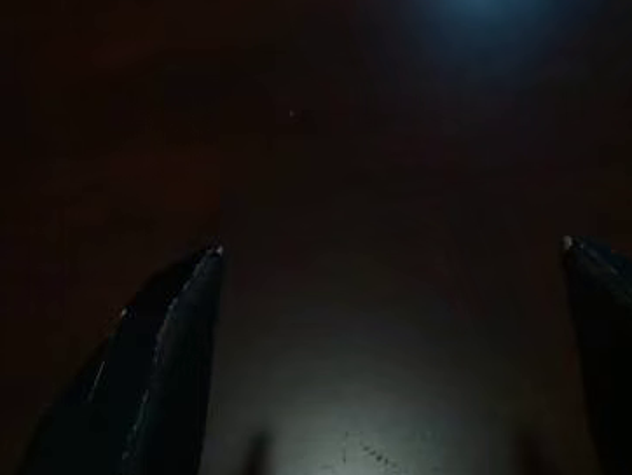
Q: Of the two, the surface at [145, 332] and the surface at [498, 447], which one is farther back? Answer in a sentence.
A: The surface at [498, 447] is more distant.
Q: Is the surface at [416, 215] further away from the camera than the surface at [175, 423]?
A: Yes.
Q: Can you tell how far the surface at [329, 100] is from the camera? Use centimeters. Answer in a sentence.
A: Its depth is about 20.6 cm.
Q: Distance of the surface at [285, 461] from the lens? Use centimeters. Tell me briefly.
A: 14.6 cm or so.
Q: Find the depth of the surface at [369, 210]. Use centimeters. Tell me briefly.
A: Around 18.1 cm.
